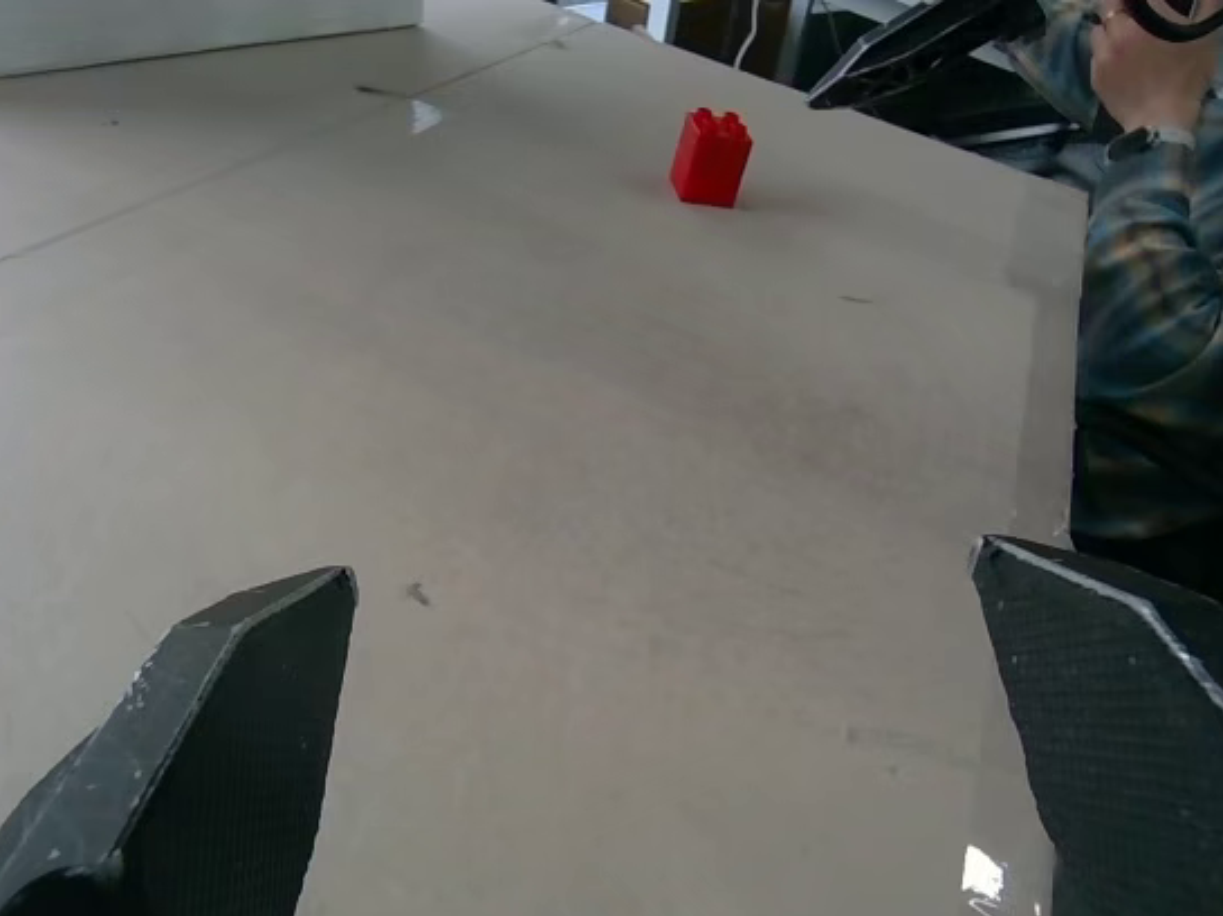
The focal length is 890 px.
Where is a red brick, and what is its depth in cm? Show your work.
Location: (714, 156)
Endpoints: (697, 202), (724, 114)
Size in pixels = sqrt((724 - 697)**2 + (202 - 114)**2) = 92 px
Actual size ~ 4.5 cm
Depth = focal length * actual size / size in pixels = 890 * 4.5 / 92 = 43.5 cm
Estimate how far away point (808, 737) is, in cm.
22.2
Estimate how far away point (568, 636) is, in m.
0.232
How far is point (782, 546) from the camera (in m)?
0.275
